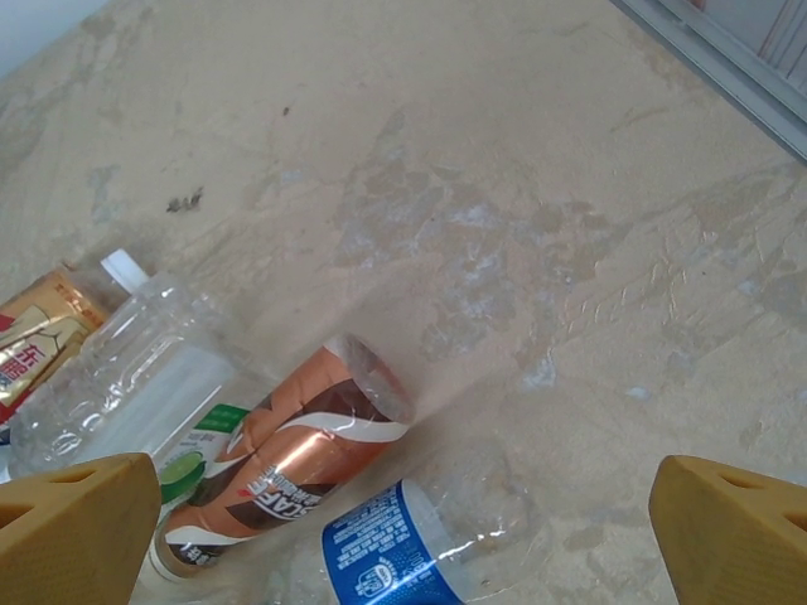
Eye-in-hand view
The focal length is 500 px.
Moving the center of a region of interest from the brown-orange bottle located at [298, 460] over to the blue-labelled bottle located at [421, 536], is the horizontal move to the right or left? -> Right
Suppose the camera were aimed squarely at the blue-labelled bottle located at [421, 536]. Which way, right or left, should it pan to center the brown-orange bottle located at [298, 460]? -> Left
